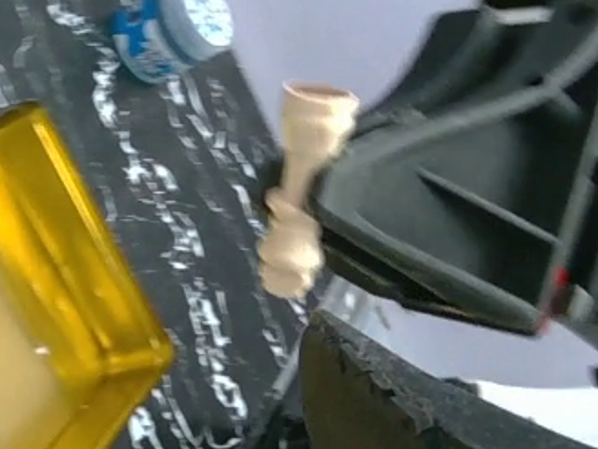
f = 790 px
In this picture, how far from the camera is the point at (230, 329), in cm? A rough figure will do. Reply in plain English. The point at (230, 329) sits 62 centimetres from the camera.
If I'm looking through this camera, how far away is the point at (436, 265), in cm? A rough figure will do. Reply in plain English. The distance from the camera to the point at (436, 265) is 22 centimetres.
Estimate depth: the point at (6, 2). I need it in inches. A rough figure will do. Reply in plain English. The z-distance from the camera to the point at (6, 2) is 19 inches.
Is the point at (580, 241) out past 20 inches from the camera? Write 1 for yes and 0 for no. 0
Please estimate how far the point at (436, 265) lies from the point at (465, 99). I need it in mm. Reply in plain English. A straight line from the point at (436, 265) to the point at (465, 99) would be 51 millimetres long.
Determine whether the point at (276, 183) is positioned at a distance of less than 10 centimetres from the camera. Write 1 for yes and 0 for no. 0
